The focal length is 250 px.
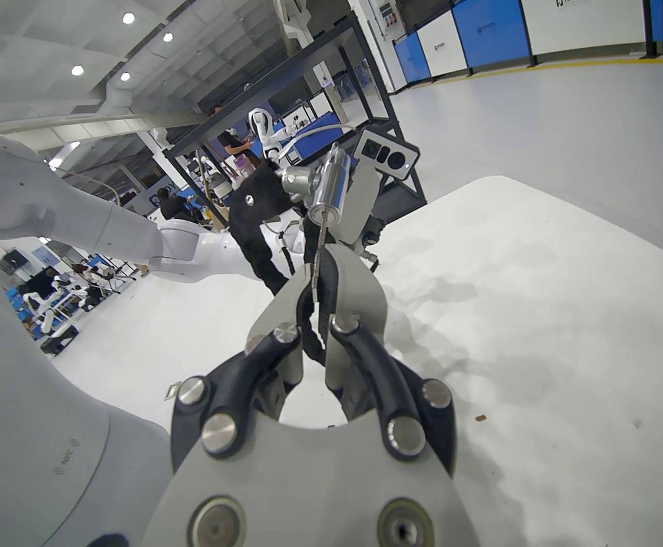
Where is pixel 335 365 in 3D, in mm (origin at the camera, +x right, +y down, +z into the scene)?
(4, 36, 88)

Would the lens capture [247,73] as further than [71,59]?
Yes

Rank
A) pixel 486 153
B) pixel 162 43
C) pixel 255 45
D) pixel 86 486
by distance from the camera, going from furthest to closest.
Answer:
pixel 255 45
pixel 162 43
pixel 486 153
pixel 86 486

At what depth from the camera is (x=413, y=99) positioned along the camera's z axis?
4.669m

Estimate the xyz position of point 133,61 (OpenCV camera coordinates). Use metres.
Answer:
(-3.691, -3.918, 4.373)

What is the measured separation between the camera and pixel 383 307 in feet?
0.313

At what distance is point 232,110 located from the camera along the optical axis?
83.4 centimetres

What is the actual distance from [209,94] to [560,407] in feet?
27.215

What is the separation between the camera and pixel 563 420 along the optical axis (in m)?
0.219

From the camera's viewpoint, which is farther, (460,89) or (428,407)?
(460,89)

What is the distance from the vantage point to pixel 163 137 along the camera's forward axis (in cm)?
560.8

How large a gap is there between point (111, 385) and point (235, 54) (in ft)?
23.769

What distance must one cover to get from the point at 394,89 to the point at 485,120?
3225mm

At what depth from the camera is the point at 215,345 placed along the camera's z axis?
1954 millimetres

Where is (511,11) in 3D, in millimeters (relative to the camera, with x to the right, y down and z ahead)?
(2388, -3223, 2728)

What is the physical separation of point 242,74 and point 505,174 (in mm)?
7197

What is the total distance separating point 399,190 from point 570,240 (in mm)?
984

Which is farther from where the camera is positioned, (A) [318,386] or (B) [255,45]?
(B) [255,45]

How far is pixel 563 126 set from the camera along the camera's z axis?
1737 mm

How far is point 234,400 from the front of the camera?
66 mm

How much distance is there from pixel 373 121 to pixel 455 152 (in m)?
1.700

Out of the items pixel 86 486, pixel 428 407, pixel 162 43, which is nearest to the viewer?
pixel 428 407

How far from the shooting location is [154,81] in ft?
17.505
